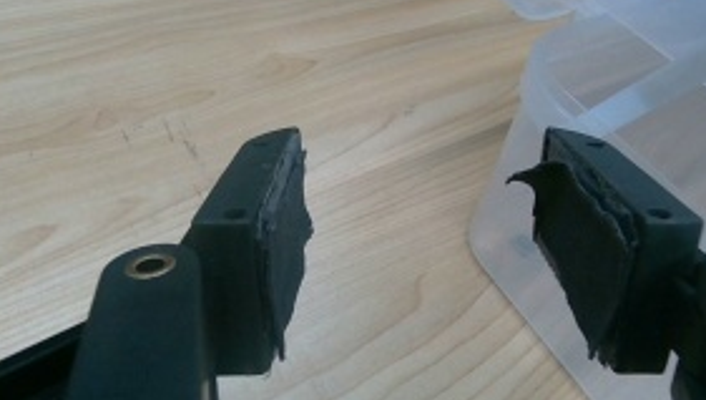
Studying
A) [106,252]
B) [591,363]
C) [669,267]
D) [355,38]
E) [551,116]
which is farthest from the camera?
[355,38]

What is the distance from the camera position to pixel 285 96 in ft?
1.039

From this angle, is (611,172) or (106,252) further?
(106,252)

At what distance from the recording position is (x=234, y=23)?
0.354 meters

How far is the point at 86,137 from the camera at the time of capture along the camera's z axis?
28.0 cm

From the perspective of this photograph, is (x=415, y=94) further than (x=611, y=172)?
Yes

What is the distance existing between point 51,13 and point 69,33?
0.024m

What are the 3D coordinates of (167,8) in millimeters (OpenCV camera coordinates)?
(-120, -124, 355)

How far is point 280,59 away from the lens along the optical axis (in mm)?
338

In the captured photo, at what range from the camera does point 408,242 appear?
262mm

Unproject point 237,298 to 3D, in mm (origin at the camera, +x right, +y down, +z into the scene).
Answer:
(-17, 14, 82)

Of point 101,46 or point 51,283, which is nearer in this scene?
point 51,283

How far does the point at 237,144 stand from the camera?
28.9cm

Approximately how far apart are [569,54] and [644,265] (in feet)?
0.494

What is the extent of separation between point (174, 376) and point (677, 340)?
0.225ft

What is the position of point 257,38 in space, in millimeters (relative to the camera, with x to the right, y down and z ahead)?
(-60, -102, 347)

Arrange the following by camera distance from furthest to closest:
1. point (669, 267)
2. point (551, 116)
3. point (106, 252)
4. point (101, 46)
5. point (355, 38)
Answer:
point (355, 38) → point (101, 46) → point (106, 252) → point (551, 116) → point (669, 267)

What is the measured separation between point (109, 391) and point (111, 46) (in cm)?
31.4

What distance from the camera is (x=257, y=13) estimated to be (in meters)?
0.364

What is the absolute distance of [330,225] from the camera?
263 mm

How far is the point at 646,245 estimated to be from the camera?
0.075m

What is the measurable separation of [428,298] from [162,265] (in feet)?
0.593

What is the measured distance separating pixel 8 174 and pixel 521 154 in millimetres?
230
